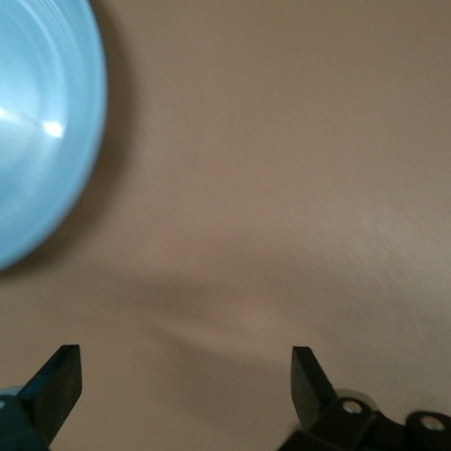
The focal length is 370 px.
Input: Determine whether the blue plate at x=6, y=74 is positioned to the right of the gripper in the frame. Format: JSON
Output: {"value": false}
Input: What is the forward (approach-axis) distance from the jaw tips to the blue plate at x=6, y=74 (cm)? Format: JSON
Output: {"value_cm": 4.4}
